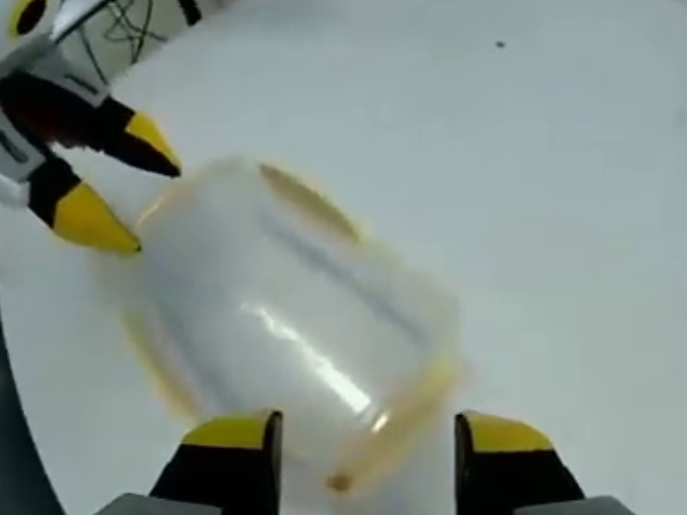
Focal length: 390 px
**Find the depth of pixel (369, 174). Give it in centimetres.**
roughly 27.6 cm

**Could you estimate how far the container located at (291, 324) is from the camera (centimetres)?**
roughly 22.9 cm

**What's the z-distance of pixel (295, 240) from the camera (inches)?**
roughly 10.2 in

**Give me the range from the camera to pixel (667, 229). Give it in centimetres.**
roughly 20.2 cm

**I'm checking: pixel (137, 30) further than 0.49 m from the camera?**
yes

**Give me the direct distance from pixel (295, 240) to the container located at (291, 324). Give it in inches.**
roughly 2.4 in

